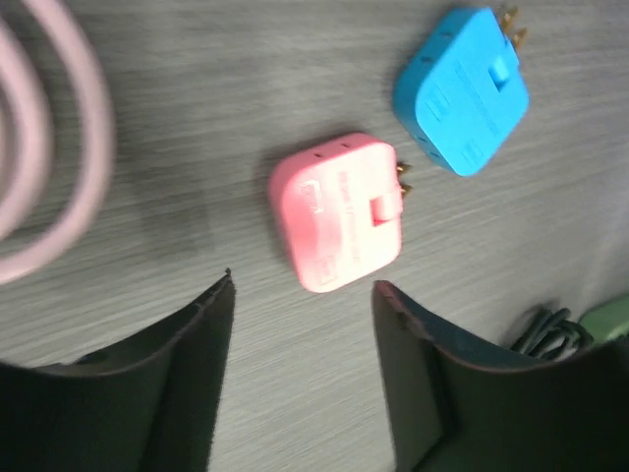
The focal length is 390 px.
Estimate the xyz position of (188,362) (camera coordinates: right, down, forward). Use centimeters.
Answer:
(-2.9, 2.8, 8.8)

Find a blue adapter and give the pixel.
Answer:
[462,88]

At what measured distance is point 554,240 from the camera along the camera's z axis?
304 millimetres

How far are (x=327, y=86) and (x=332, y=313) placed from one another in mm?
121

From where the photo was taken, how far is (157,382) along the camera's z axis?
70 millimetres

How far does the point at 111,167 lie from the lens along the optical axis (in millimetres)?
126

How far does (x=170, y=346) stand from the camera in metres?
0.081

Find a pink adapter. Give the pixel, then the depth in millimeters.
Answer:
(339, 211), 164 millimeters

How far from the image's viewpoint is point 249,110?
14.5 cm

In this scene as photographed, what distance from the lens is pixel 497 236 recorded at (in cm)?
26.2

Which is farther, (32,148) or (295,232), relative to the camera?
(295,232)

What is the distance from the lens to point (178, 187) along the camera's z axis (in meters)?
0.146

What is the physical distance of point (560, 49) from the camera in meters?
0.210

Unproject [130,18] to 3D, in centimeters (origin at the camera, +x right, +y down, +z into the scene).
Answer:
(-5.6, -6.7, 11.6)

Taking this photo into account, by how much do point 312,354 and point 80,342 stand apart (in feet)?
0.392

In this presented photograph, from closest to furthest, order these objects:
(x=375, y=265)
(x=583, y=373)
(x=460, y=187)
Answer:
(x=583, y=373), (x=375, y=265), (x=460, y=187)

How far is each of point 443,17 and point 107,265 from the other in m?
0.173

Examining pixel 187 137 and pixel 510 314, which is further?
pixel 510 314

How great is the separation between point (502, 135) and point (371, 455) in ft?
0.884

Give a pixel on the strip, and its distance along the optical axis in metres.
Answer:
(611,315), 0.402 metres
